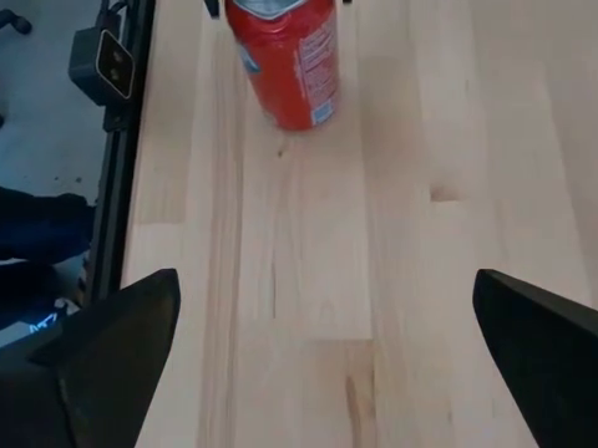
The surface at x=104, y=57 is how far from the camera? Answer: around 0.31m
Is it the surface at x=399, y=395 or the surface at x=90, y=138 that's farther from the camera? Answer: the surface at x=90, y=138
Find the distance between the surface at x=470, y=372 and the surface at x=90, y=138. Answer: around 1.40m
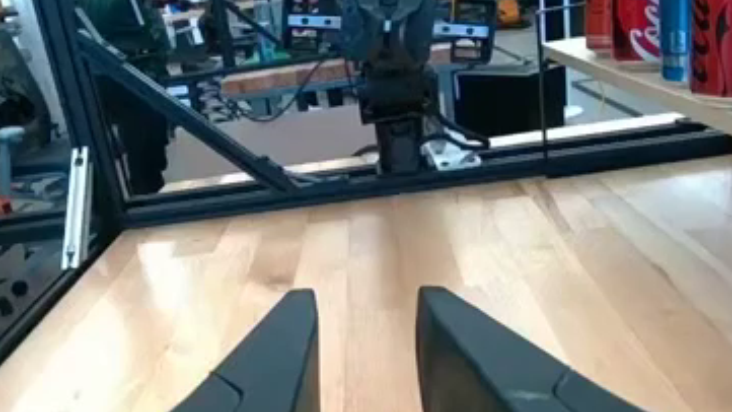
The surface at x=309, y=362 is how far from the camera? Answer: around 0.08m
Is it the surface at x=680, y=153 or the surface at x=71, y=325 that's farther from the camera? Answer: the surface at x=680, y=153
Find the distance between the surface at x=205, y=299 and the surface at x=309, y=362. Answer: around 0.51m
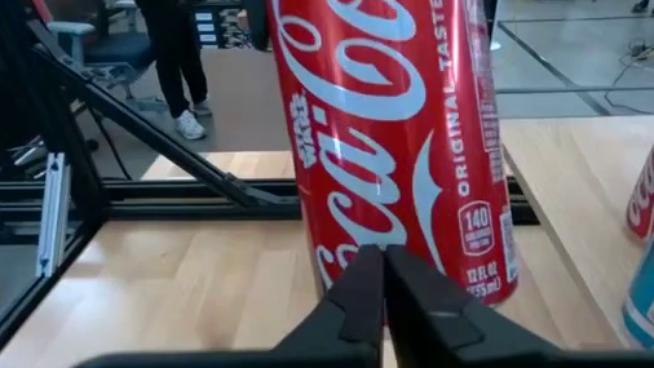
The surface at x=560, y=366 is how far from the camera? Answer: around 0.04m
Is it the surface at x=215, y=1 or the surface at x=441, y=115 that's farther from the camera? Answer: the surface at x=215, y=1
Find the distance between the surface at x=73, y=319 and the surface at x=491, y=138. Answer: around 0.48m
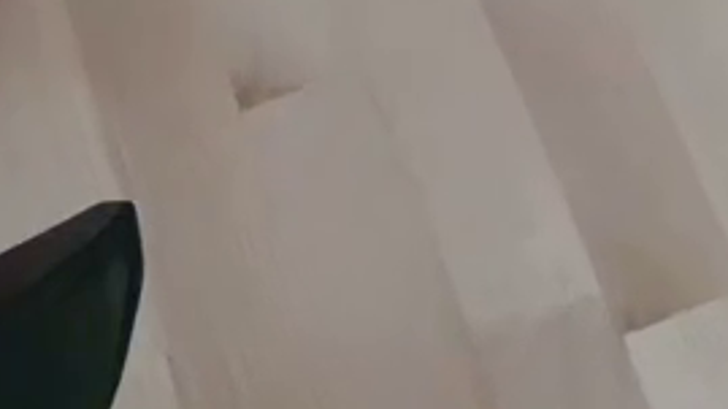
The surface at x=391, y=109 is how far from the camera? Answer: around 0.31m
Find the distance between the surface at x=304, y=320 and the surface at x=391, y=109. Answer: around 0.08m
